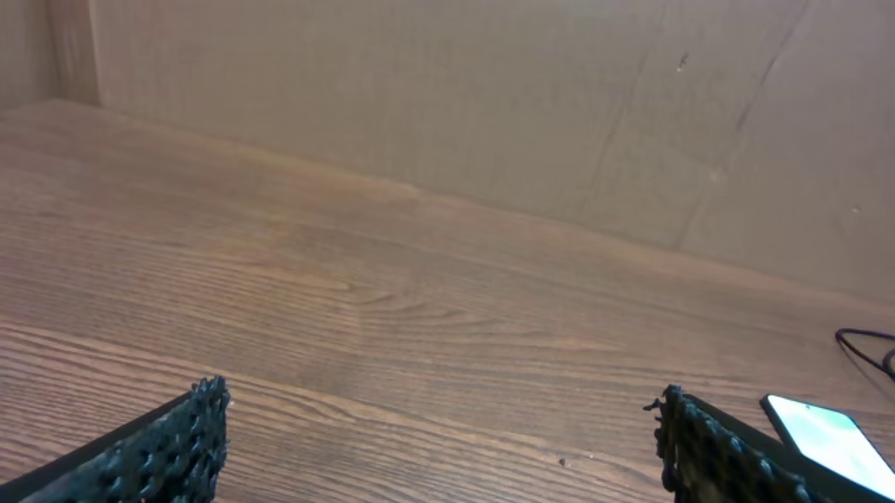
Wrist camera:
What advance is still needed to bring the fingertips level with the phone @ <825, 429>? I need it in cm. Number only.

18.8

do i go right to grab the phone @ <825, 429>? Reply YES or NO.

YES

